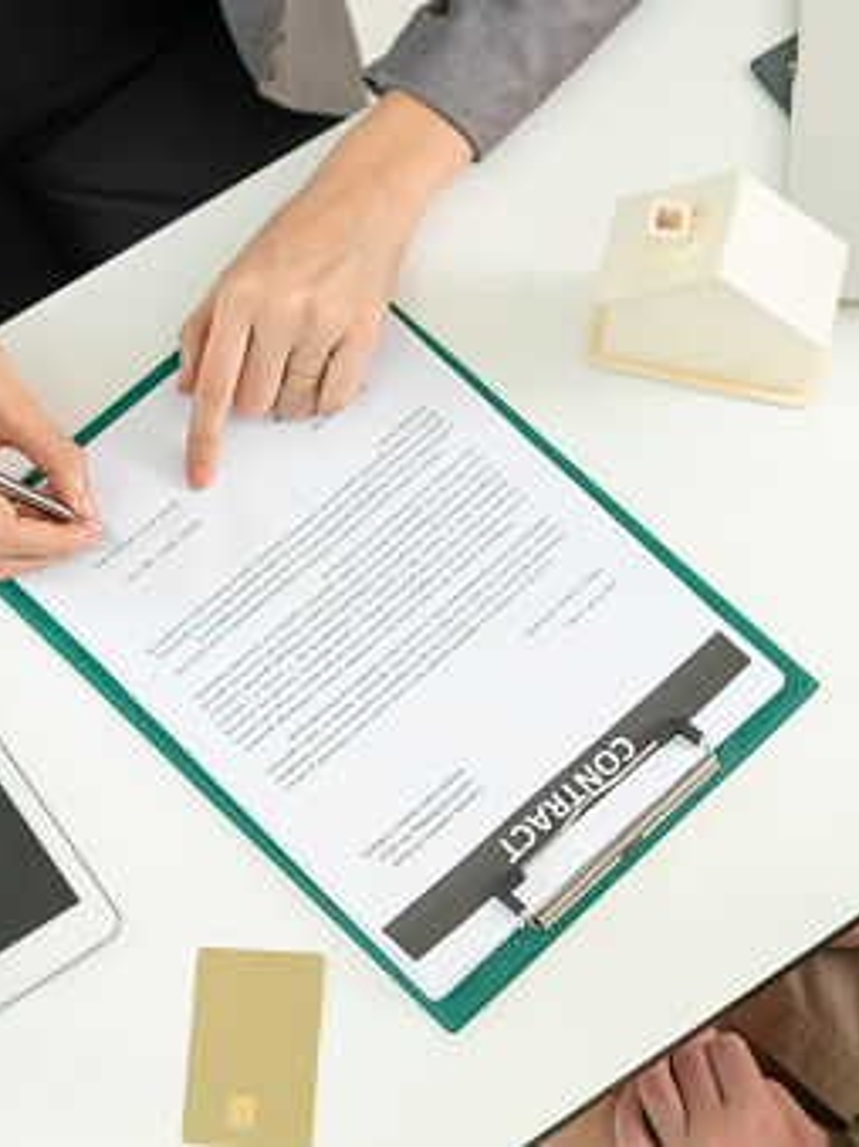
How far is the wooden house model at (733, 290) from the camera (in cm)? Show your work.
Edge pixels: (602, 255), (838, 306)
Real size ≈ 12.2 cm
Size in pixels = sqrt((838 - 602)^2 + (306 - 255)^2) = 241 px
Focal length ≈ 1680 px
Distance = focal length * real size / size in pixels = 1680 * 12.2 / 241 = 85.0 cm
